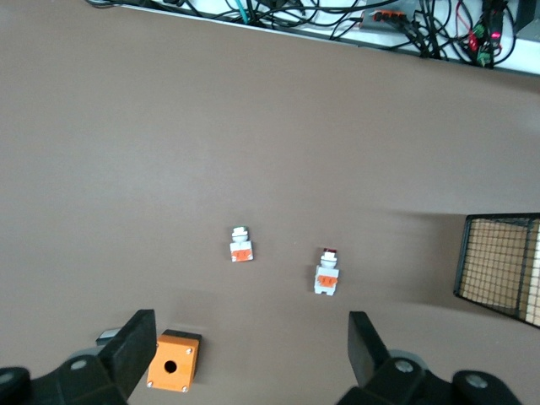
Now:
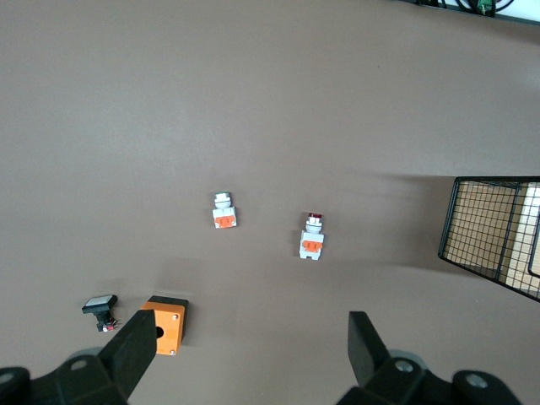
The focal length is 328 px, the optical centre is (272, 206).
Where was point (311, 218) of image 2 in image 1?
[326, 252]
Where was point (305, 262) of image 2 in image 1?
[320, 298]
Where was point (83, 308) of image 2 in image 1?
[97, 340]
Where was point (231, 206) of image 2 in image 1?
[248, 240]
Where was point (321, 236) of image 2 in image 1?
[336, 271]
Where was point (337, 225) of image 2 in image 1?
[351, 261]
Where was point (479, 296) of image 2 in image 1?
[499, 337]
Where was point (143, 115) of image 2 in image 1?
[167, 153]
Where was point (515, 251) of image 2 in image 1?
[533, 286]
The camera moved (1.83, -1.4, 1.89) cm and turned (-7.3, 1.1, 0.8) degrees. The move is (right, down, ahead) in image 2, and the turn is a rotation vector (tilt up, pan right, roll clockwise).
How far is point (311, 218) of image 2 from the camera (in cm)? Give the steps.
Match in image 1: (326, 252)
Lens distortion: small
Without the rotation = (326, 252) rotated by (7.3, -1.1, -0.8) degrees = (319, 209)
Parallax in y = 209 − 218 = -9 px, too small to triangulate
Depth ≈ 58.4 cm
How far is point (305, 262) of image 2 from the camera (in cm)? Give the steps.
Match in image 1: (320, 298)
Lens distortion: small
Without the rotation = (320, 298) rotated by (7.3, -1.1, -0.8) degrees = (313, 253)
Parallax in y = 253 − 262 = -9 px, too small to triangulate
Depth ≈ 61.8 cm
